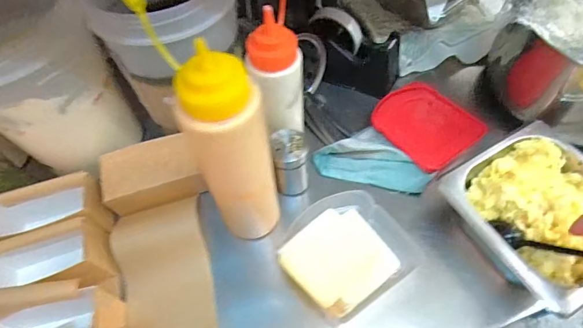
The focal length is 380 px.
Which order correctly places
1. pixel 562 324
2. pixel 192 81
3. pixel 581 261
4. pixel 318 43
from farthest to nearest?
pixel 562 324 → pixel 318 43 → pixel 581 261 → pixel 192 81

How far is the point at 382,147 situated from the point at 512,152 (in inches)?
5.88

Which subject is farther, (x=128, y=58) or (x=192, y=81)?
(x=128, y=58)

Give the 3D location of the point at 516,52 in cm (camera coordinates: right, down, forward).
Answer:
(30.3, -15.1, 50.8)

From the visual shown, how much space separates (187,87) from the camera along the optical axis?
282 millimetres

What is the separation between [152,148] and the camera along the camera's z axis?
475mm

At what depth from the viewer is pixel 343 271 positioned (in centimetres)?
40.5

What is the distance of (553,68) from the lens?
1.532 feet

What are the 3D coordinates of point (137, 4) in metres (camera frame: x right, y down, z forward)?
(-0.114, -0.118, 0.278)

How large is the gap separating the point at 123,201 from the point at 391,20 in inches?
19.61

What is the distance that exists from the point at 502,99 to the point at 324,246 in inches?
13.45

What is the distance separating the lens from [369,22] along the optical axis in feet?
2.00

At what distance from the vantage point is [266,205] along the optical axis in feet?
1.42

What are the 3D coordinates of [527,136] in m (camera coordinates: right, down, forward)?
(0.272, -0.032, 0.435)

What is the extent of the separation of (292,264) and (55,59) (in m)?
0.32

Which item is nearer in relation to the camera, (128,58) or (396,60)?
(128,58)

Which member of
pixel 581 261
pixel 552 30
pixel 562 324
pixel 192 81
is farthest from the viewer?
pixel 562 324

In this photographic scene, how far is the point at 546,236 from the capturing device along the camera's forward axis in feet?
1.31

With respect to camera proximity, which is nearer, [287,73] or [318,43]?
[287,73]

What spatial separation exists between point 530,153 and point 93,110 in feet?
1.68

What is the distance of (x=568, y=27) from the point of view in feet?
1.62

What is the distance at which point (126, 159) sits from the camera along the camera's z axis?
468 mm

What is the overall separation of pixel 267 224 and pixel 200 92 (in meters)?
0.22
